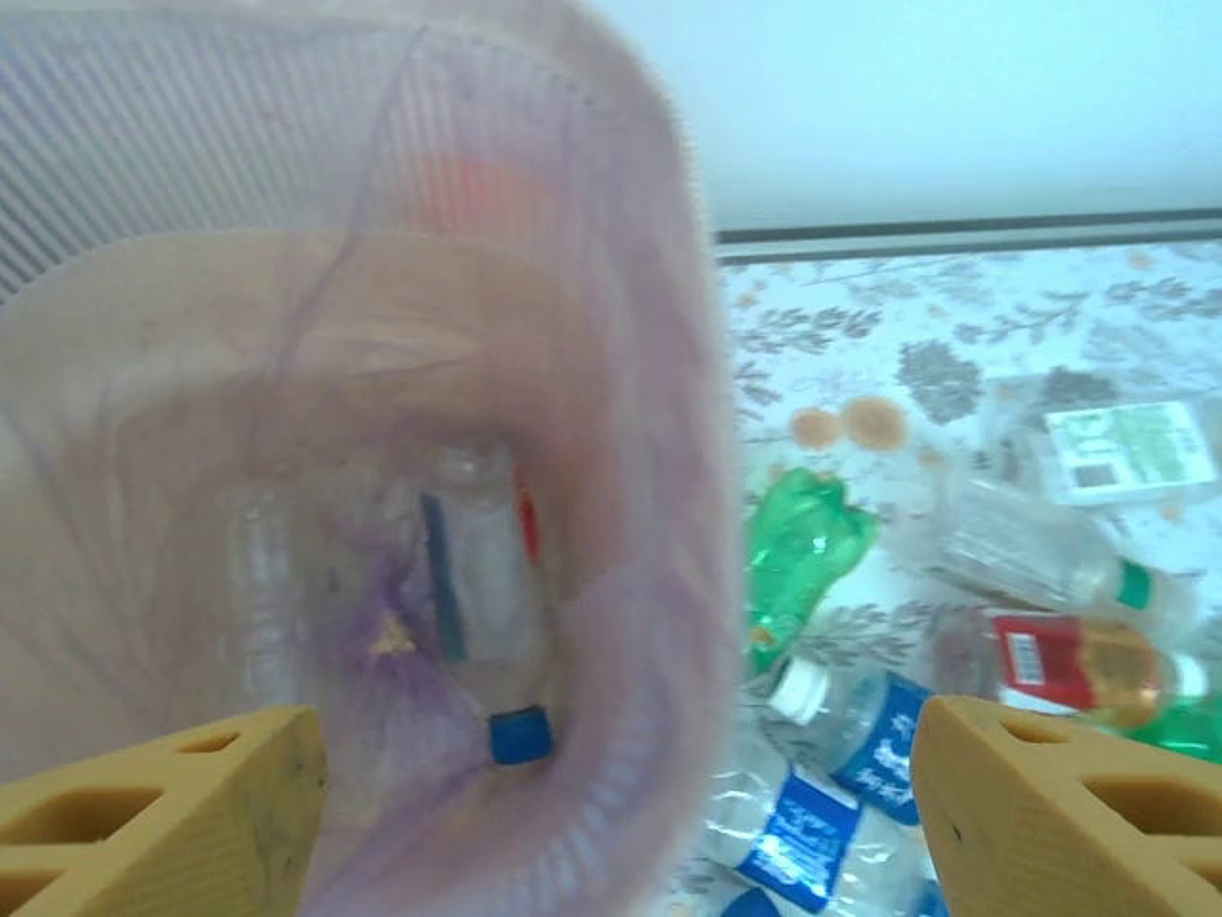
Input: Which way, left or right, would the cap at (520, 736) travel in the picture if someone kicked it straight at the bottle at (860, 721)?
Output: right
Input: Which way should the wrist shift in the image, left or right, to go from hovering above the bottle at (860, 721) to hovering above the cap at (520, 736)?
Output: left
